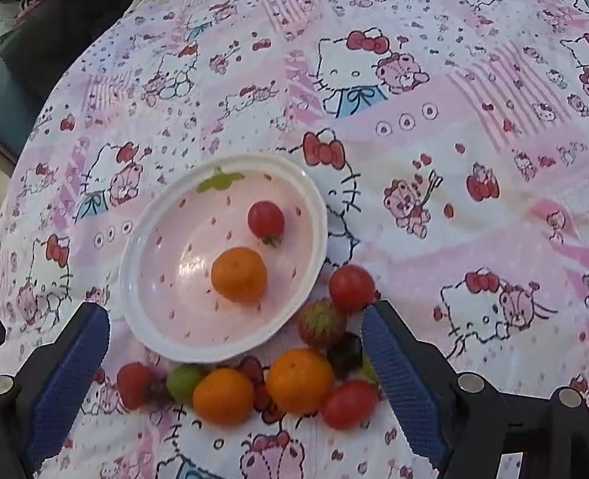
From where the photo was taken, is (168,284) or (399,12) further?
(399,12)

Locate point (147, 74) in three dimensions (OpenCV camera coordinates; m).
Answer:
(-0.230, -0.262, 0.535)

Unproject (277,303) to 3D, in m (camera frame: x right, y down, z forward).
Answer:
(-0.012, 0.049, 0.293)

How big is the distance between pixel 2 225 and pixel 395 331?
0.56 meters

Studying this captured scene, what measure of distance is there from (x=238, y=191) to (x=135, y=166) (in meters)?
0.15

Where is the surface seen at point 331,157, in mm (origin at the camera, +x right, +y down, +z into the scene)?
(33, -71, 326)

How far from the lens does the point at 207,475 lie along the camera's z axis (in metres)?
0.22

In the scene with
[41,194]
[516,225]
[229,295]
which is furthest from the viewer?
[41,194]

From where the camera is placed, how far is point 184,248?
14.19 inches

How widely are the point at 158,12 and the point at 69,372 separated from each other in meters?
0.85

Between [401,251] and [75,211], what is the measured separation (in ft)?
1.23

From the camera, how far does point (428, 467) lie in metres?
0.18

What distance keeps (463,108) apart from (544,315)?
181mm

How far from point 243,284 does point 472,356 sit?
0.563 ft

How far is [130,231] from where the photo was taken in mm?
376

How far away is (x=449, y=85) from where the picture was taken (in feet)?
1.00

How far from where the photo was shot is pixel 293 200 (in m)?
0.33

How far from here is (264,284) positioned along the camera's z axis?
293 mm

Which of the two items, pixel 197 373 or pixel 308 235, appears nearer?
pixel 197 373

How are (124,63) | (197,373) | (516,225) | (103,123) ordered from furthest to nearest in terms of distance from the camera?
1. (124,63)
2. (103,123)
3. (197,373)
4. (516,225)

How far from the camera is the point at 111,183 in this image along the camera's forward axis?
41.0cm

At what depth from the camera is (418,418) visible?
3.10 inches
